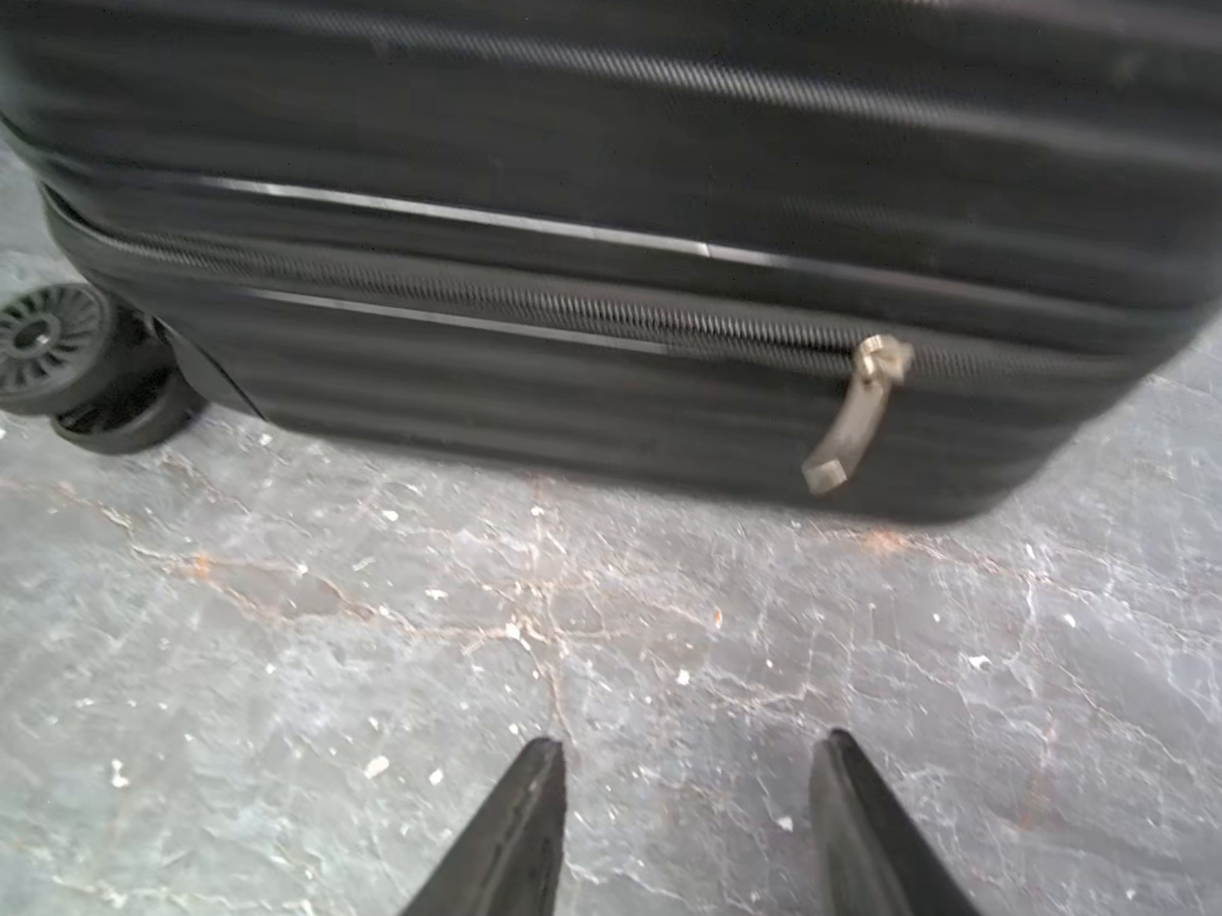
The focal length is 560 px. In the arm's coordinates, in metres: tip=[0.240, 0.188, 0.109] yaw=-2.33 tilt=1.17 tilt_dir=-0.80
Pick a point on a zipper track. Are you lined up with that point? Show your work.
Zipper track: at (509, 301)
Where the gripper would land, going straight down: (664, 865)
Error right in the image ≈ -0.050 m
Error up in the image ≈ 0.100 m
Image right, in the arm's axes = (cos(yaw), sin(yaw)) = (cos(-2.33), sin(-2.33)) = (-0.688, -0.725)
Image up, in the arm's axes = (-sin(yaw), cos(yaw)) = (0.725, -0.688)
Move = error right * image right + error up * image up = -0.050 * (-0.688, -0.725) + 0.100 * (0.725, -0.688) = (0.107, -0.033) m
Goal = tip + move = (0.240, 0.188) + (0.107, -0.033) = (0.347, 0.155) m
Length of the move = sqrt(0.107^2 + (-0.033)^2) = 0.112 m
Lined up (within 0.02 m)? 0.112 >= 0.02, so no
